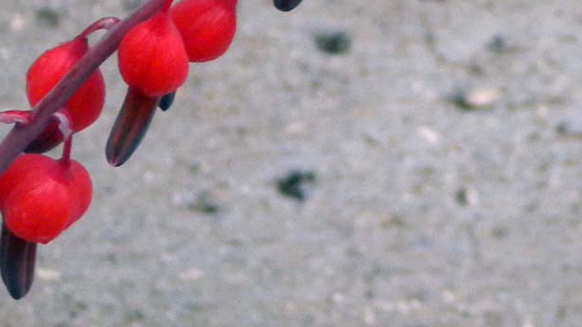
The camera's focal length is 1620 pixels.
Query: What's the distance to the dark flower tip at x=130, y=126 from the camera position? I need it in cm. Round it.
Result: 28 cm.
